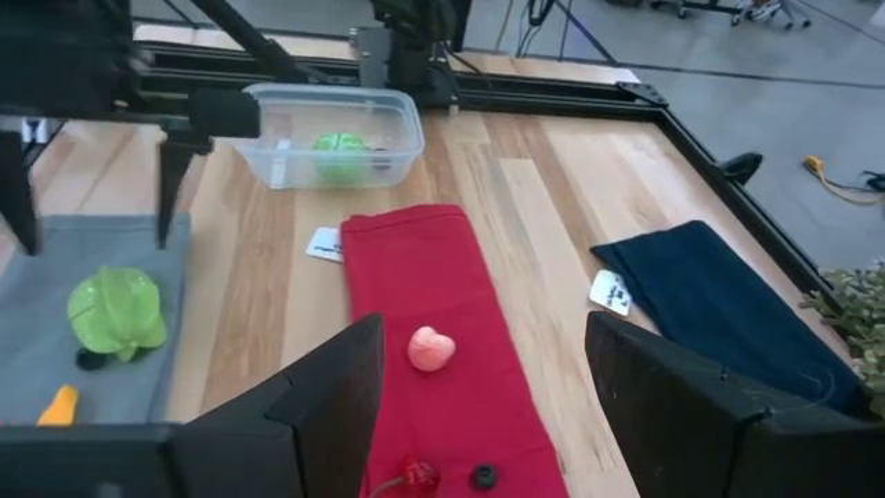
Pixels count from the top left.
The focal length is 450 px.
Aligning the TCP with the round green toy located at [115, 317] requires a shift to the left.
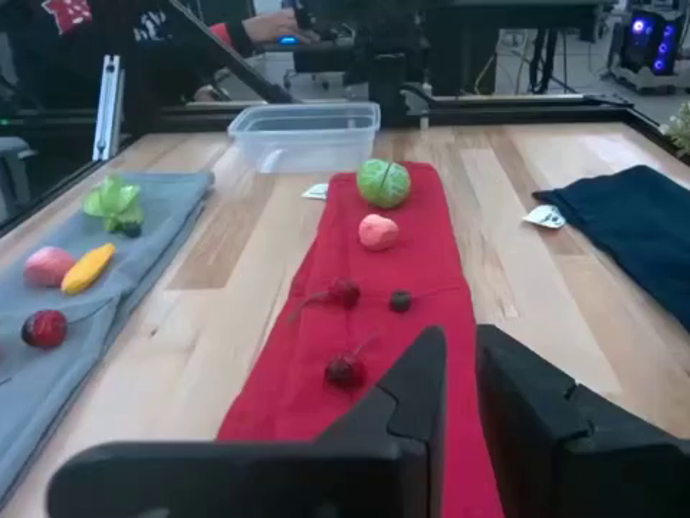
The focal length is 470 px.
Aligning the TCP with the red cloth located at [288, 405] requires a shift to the left.
